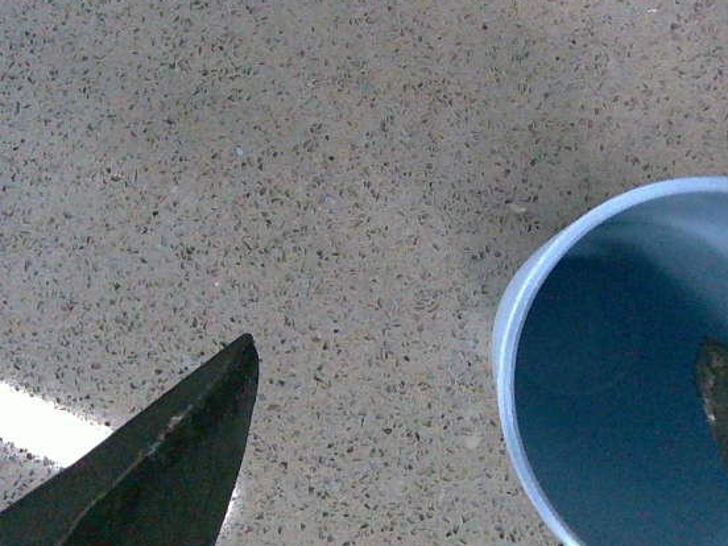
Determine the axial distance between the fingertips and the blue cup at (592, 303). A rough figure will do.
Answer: 3 in.
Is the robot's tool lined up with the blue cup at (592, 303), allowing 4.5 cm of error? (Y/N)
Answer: N.
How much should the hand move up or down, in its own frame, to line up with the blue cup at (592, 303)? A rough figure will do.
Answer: Down: 2 in.
